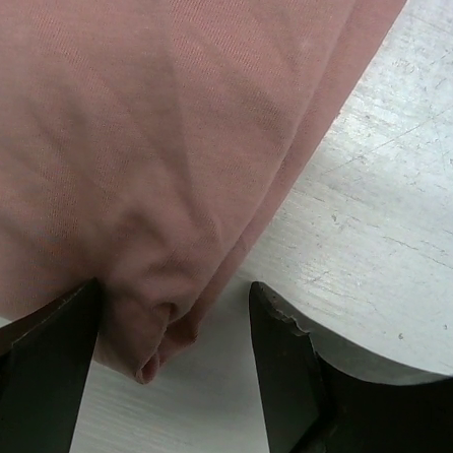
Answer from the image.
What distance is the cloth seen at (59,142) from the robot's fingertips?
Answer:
Approx. 66 mm
